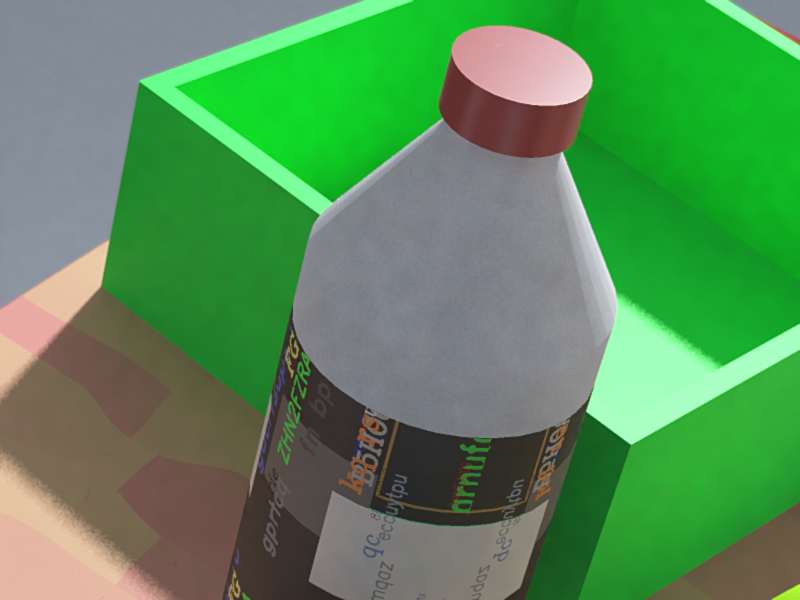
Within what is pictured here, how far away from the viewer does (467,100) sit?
0.572m

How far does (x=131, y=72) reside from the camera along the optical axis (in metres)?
2.651

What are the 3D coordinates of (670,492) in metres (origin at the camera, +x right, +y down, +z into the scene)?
(0.068, 0.048, 0.702)

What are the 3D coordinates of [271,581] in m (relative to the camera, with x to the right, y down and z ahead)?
(-0.029, 0.064, 0.635)

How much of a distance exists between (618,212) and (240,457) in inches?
7.22

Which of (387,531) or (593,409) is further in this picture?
(593,409)

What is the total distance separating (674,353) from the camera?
816 millimetres

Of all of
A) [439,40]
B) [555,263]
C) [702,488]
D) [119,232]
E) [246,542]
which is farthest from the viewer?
[439,40]

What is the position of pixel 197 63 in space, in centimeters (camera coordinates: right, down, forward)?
(-5.5, -6.4, 76.1)

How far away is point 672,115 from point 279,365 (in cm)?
28.4

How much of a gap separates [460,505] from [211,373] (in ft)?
0.574

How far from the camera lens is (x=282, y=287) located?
735 mm

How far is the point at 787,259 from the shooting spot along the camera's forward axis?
86.2 cm

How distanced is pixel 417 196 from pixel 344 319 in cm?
3.0

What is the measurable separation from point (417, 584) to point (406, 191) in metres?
0.091

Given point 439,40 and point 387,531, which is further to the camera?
point 439,40

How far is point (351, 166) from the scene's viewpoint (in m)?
0.839

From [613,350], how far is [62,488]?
17.9 cm

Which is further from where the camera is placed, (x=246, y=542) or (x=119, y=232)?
(x=119, y=232)

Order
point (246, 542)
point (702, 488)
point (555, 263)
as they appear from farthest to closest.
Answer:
point (702, 488) → point (246, 542) → point (555, 263)

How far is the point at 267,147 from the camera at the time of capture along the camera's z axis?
79.9cm

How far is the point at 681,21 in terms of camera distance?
0.861 metres

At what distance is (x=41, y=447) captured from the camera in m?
0.727
